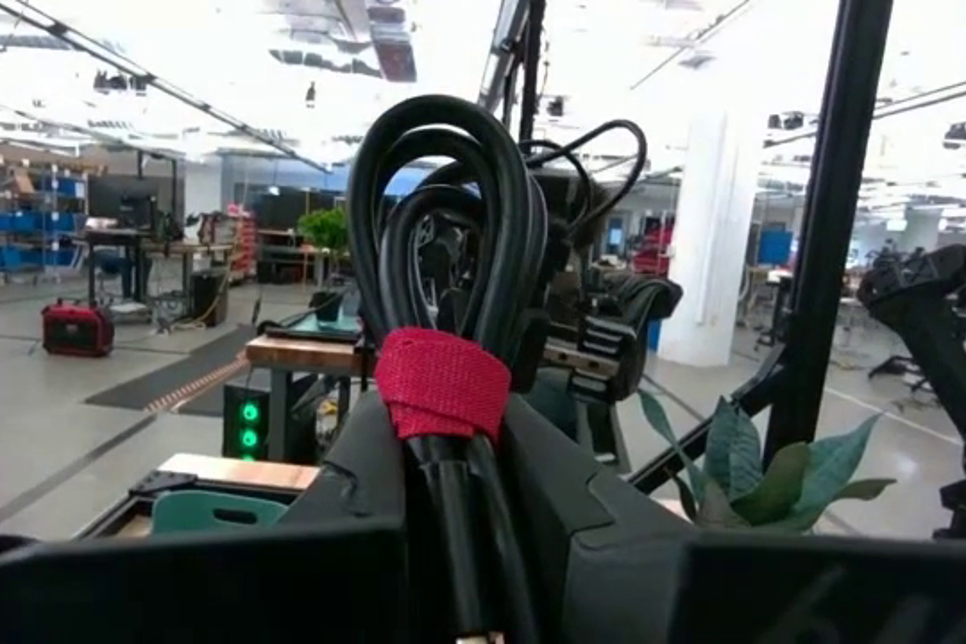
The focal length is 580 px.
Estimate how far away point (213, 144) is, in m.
5.305
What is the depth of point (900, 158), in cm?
453.2
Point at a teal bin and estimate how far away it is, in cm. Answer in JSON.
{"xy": [190, 510], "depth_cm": 56.6}
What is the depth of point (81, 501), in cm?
230.1
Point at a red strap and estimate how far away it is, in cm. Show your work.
Position in the image: (440, 378)
Opposite edges: (378, 383), (508, 383)
Apparent span = 508 - 378 = 130 px
Actual span ≈ 2.2 cm
Distance = focal length · actual span / apparent span = 580 · 2.2 / 130 = 9.8 cm
